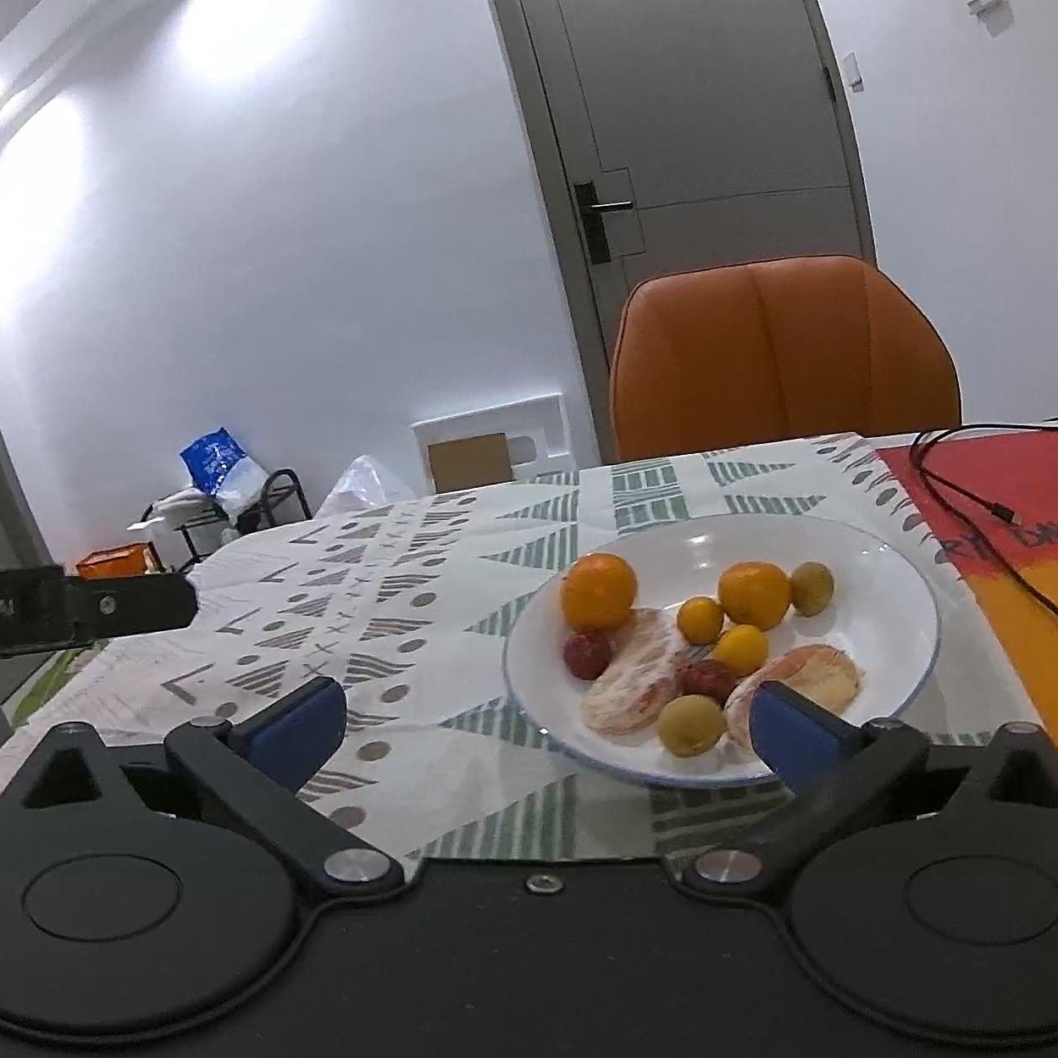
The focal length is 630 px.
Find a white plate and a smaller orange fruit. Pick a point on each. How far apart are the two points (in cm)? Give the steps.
White plate: at (881, 617), depth ~ 27.7 cm
Smaller orange fruit: at (599, 589), depth ~ 32.5 cm
Difference across the image ~ 13.7 cm
Depth difference = 32.5 - 27.7 = 4.8 cm
Straight-line distance = sqrt(difference across the image**2 + depth difference**2) = sqrt(13.7**2 + 4.8**2) = 14.5 cm
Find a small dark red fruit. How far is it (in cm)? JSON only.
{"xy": [584, 651], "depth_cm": 31.3}
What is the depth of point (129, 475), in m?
2.10
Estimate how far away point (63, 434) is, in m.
2.06
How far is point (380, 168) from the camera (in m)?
1.56
